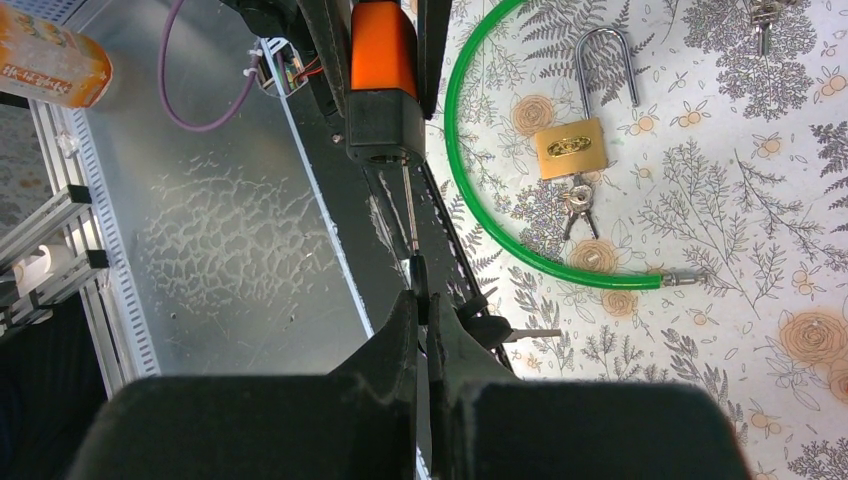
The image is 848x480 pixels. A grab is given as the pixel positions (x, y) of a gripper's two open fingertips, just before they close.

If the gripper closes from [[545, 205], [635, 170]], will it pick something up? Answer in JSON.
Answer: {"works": false, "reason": "misses"}

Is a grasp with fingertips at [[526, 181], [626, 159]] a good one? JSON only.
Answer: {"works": true}

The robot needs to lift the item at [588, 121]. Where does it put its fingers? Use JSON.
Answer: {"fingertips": [[529, 170], [613, 127]]}

